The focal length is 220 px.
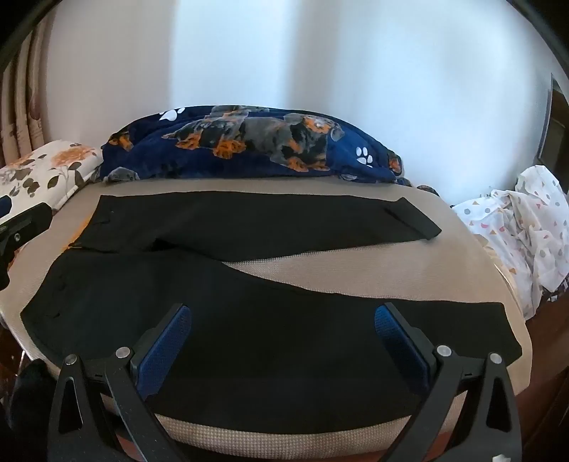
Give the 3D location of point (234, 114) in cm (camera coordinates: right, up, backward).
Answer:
(-13.3, 34.8, -52.2)

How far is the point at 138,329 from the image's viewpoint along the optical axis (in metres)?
0.195

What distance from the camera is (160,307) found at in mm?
223

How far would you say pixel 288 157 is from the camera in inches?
19.84

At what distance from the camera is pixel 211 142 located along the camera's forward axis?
1.582ft

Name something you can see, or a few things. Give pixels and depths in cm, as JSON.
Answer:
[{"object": "bed", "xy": [355, 263], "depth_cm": 33.6}, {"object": "dog-print blanket", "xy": [249, 142], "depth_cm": 48.2}]

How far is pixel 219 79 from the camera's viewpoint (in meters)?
0.503

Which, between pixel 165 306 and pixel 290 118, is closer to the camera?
pixel 165 306

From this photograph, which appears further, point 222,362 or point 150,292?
point 150,292

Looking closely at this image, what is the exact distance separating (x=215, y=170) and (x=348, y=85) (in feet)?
1.527

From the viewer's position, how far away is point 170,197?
41.7 cm

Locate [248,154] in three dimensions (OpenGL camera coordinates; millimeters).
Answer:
(-82, 207, -490)

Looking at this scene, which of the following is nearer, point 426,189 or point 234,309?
point 234,309

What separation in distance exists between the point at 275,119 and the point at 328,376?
0.545 metres

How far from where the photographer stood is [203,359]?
0.627 feet

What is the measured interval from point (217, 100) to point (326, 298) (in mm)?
627

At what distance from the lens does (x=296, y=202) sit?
1.455ft

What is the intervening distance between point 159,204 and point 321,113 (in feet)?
1.700
